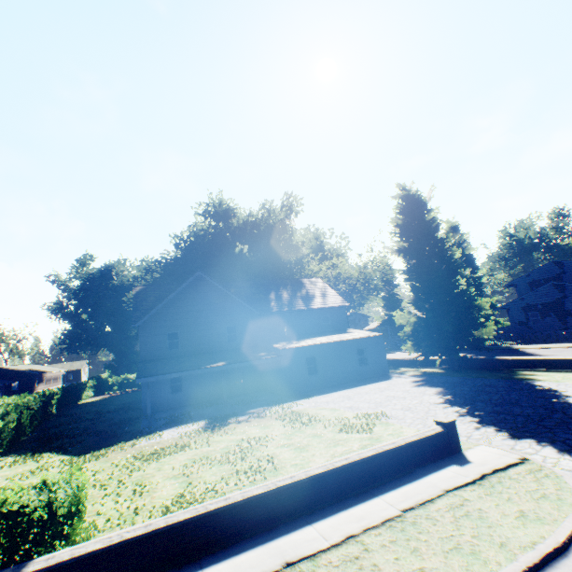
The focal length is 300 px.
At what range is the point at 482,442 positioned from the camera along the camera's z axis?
31.1ft

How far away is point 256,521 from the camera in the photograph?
21.0 ft

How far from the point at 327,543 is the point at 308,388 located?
59.7ft

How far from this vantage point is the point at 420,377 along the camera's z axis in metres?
22.5

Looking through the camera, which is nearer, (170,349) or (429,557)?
(429,557)

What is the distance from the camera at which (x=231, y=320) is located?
1079 inches

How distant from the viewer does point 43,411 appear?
2392cm

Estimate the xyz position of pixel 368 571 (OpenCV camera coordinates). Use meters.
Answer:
(1.32, 4.62, 4.87)

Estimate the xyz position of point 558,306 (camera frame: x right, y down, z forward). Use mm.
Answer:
(31347, 2417, 34908)

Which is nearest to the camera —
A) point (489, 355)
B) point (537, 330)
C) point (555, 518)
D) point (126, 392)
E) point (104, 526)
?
point (555, 518)

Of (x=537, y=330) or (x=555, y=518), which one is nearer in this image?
(x=555, y=518)

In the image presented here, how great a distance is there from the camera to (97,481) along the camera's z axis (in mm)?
10404

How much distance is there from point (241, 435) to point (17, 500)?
9269mm

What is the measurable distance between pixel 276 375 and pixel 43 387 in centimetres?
6475

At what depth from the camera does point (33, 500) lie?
5702mm

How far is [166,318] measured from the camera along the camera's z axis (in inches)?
994

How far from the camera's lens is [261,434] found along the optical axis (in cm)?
1349

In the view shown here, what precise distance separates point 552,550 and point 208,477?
8473 mm

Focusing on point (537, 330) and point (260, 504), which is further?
point (537, 330)

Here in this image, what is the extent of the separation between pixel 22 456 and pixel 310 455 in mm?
15349

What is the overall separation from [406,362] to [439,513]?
24.9m

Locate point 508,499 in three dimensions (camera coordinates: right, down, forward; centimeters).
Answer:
(459, 443, 628)

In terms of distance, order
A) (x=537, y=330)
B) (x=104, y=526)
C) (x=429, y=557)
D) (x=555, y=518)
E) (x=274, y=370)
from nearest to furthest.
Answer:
(x=429, y=557), (x=555, y=518), (x=104, y=526), (x=274, y=370), (x=537, y=330)
